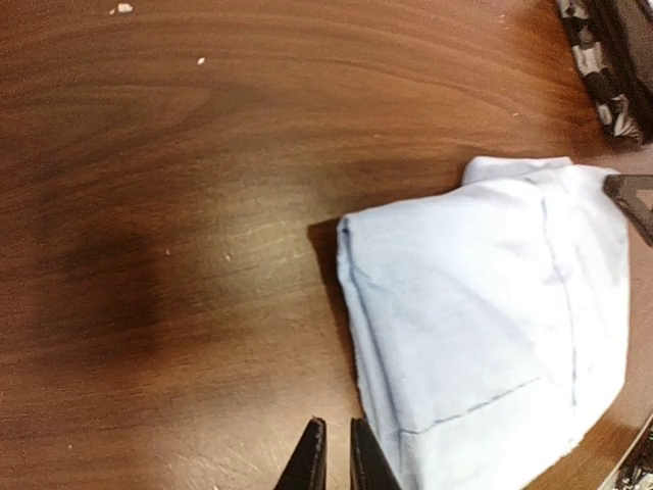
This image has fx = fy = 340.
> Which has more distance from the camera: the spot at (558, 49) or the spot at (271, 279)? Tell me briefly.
the spot at (558, 49)
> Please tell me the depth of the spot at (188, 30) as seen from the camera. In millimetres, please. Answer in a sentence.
The spot at (188, 30) sits about 129mm away.
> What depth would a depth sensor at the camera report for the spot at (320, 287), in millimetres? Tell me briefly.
Roughly 154mm.
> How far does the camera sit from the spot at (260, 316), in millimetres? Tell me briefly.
About 143mm.
